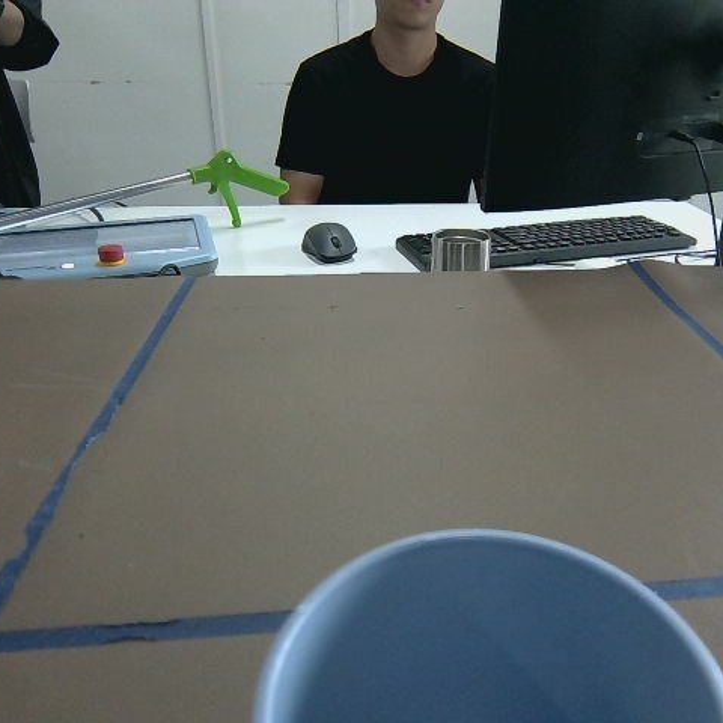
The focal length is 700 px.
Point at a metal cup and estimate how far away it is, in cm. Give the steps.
Location: (460, 249)
Opposite edges: (431, 250), (490, 250)
Size in the image = 490 - 431 = 59 px
Physical size ≈ 5.6 cm
Distance = focal length * physical size / size in the image = 700 * 5.6 / 59 = 66.4 cm
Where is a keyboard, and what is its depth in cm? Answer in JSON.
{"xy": [558, 241], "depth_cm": 101.5}
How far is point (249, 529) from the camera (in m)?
0.311
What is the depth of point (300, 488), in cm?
33.9
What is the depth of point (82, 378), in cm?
43.7
